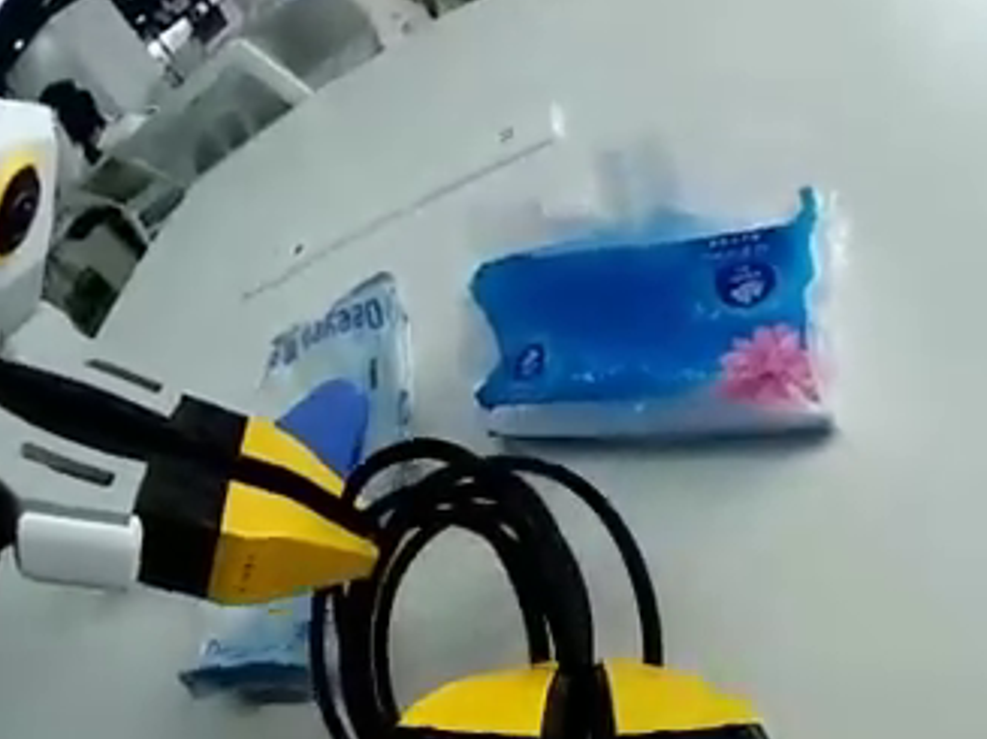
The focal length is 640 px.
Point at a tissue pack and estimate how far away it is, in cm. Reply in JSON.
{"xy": [656, 321], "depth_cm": 22.8}
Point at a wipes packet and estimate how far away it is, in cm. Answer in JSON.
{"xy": [336, 402], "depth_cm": 32.2}
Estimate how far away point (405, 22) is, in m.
2.278
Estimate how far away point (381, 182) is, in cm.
53.2
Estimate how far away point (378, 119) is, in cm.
66.6
